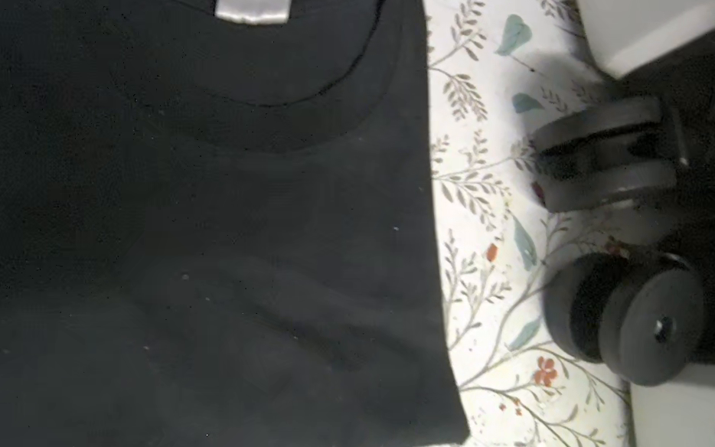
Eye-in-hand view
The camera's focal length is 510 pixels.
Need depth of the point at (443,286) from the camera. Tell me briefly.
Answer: Somewhere near 28.6 centimetres.
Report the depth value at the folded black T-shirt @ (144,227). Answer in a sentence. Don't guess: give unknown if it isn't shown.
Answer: It's roughly 19.1 centimetres from the lens.
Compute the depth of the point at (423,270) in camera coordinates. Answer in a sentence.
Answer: I'd say 26.3 centimetres.
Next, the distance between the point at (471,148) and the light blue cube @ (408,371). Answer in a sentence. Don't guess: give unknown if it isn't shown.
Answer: unknown
